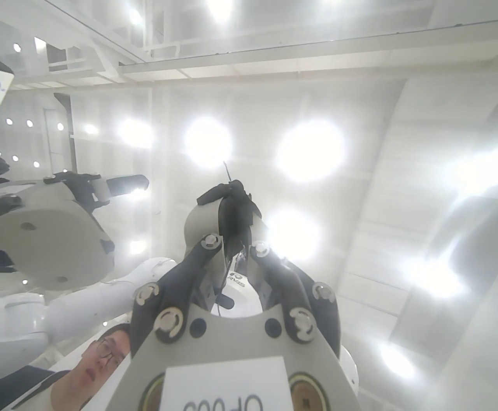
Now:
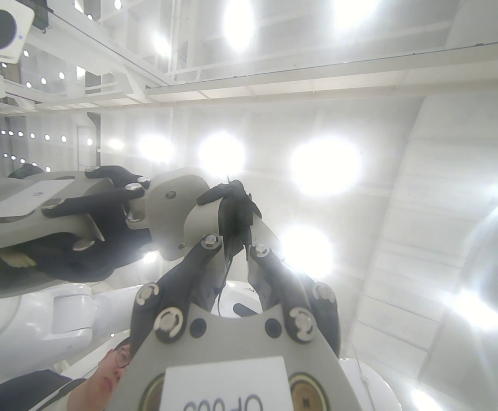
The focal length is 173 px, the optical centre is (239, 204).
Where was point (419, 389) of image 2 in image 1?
[389, 347]
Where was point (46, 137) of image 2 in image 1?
[8, 121]
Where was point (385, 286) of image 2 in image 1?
[363, 263]
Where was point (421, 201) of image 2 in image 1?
[398, 183]
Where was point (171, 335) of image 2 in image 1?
on the gripper
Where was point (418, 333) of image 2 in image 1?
[390, 302]
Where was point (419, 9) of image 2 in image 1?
out of view
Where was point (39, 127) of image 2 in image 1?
out of view
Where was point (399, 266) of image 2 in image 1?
[376, 244]
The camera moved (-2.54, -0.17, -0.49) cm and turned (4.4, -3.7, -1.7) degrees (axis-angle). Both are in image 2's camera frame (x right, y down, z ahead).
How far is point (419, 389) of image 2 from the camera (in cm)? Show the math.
Same point in image 1: (389, 347)
Lens distortion: small
Without the rotation = (389, 347) rotated by (-4.4, 3.7, 1.7) degrees = (417, 387)
Shift in x = 417 - 419 = -2 px, too small to triangulate
Depth ≈ 177.6 cm
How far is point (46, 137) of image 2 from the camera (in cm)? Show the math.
Same point in image 1: (8, 121)
Lens distortion: small
Without the rotation = (8, 121) rotated by (-4.4, 3.7, 1.7) degrees = (45, 136)
Shift in x = 45 - 46 = -1 px, too small to triangulate
Depth ≈ 554.4 cm
